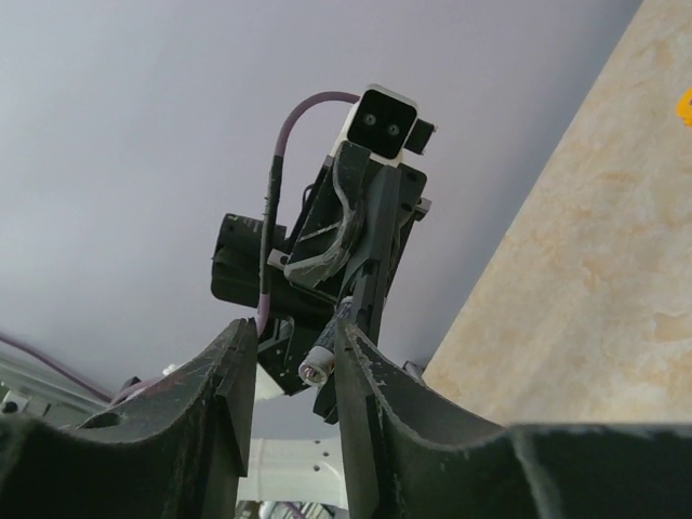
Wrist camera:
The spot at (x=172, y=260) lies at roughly 73.4 cm from the camera.
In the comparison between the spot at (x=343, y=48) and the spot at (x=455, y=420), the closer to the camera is the spot at (x=455, y=420).
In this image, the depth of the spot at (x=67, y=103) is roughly 65.4 cm.
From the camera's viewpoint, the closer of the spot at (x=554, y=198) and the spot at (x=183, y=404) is the spot at (x=183, y=404).
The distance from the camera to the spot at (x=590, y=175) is 62.7 cm.
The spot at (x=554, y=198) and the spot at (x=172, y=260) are 57.8 cm apart.
